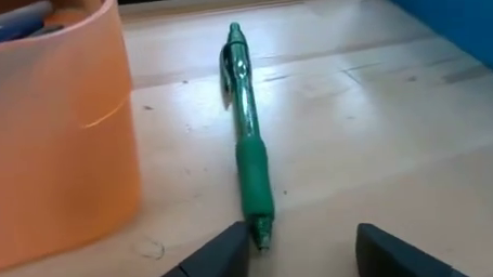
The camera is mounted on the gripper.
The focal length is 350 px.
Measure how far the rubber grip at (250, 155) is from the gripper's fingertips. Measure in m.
Approx. 0.04m.
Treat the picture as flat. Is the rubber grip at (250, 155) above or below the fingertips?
Above.
